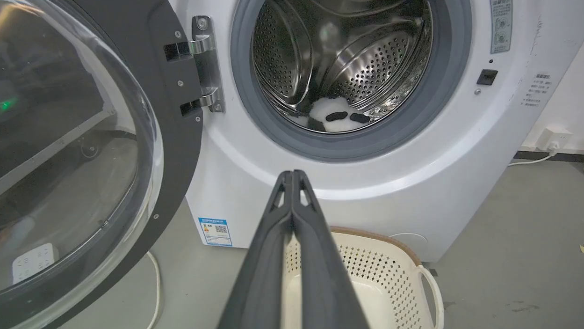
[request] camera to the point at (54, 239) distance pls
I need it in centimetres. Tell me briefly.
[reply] The z-distance from the camera to the point at (54, 239) is 25.2 centimetres.
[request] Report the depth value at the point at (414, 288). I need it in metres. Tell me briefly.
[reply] The point at (414, 288) sits 0.440 metres from the camera.
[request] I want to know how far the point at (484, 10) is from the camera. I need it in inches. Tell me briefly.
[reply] The range from the camera to the point at (484, 10) is 10.8 inches.
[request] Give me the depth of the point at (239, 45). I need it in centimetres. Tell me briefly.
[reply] The z-distance from the camera to the point at (239, 45) is 32.2 centimetres.
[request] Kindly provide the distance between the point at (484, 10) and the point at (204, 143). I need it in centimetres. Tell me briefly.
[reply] distance from the point at (484, 10) to the point at (204, 143) is roughly 45.4 centimetres
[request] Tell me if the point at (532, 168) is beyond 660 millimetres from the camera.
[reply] Yep
